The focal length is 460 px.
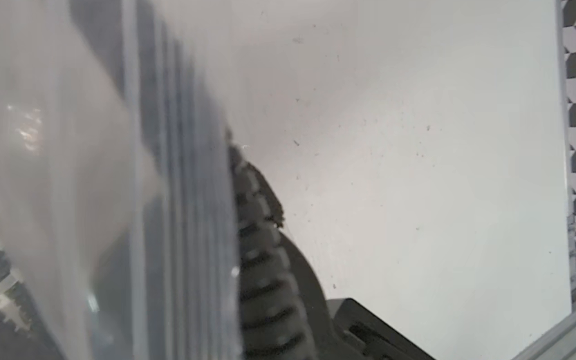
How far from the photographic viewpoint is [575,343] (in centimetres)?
61.9

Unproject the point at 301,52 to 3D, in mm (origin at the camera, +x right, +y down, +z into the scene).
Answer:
(5, -83, 340)

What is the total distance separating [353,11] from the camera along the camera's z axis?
365 millimetres

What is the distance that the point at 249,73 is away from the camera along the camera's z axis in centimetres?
31.5

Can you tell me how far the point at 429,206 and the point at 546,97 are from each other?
16.0 cm

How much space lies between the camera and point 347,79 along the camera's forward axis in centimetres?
37.2

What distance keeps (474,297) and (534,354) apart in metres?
0.132

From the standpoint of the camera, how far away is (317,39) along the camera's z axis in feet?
1.139

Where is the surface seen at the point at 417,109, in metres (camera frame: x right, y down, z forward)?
(0.097, -0.053, 0.421)

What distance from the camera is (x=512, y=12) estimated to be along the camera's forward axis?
0.460 metres

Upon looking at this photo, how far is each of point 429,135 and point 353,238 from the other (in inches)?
4.16

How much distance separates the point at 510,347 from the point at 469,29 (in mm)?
316

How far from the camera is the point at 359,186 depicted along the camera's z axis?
1.297 feet

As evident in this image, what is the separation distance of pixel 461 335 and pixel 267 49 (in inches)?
13.27

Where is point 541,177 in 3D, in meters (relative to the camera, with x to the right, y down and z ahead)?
(0.232, -0.002, 0.542)

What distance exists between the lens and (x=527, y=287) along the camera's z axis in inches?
22.23

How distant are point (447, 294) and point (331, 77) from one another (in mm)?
236

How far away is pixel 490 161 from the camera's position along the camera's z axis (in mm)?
487
